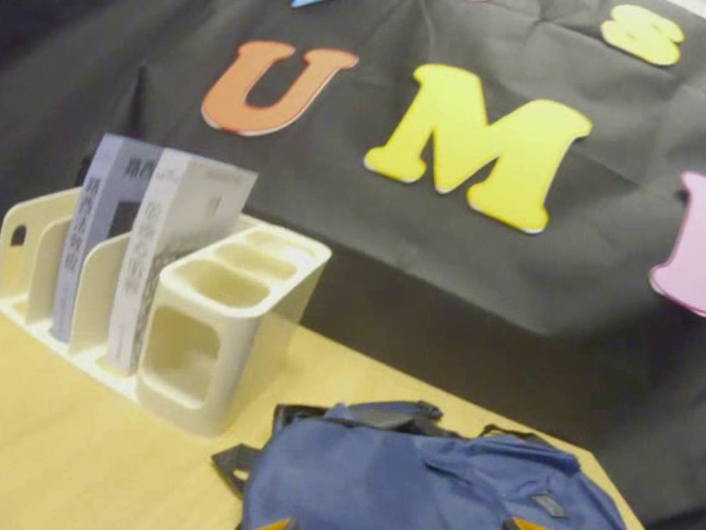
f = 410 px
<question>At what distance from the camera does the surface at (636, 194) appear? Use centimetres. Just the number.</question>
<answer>61.7</answer>
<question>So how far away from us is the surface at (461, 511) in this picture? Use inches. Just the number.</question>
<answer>9.8</answer>
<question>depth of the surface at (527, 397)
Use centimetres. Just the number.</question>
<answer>63.8</answer>
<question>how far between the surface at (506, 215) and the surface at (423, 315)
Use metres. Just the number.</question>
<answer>0.248</answer>
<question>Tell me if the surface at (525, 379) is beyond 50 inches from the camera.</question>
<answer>No.</answer>
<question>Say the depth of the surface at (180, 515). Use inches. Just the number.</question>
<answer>8.3</answer>
